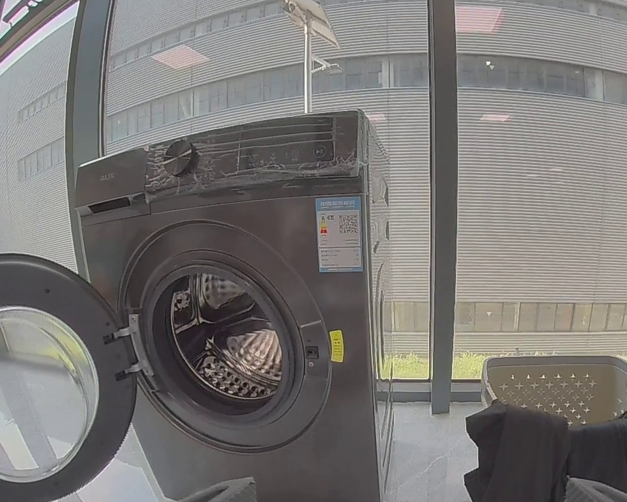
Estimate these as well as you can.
From where the picture was taken, the surface at (x=131, y=338) is about 66.0 cm away.
Looking at the surface at (x=340, y=208) and the surface at (x=472, y=361), the camera sits closer to the surface at (x=340, y=208).
distance from the surface at (x=377, y=459) to the surface at (x=472, y=361) is roughly 73.4 cm
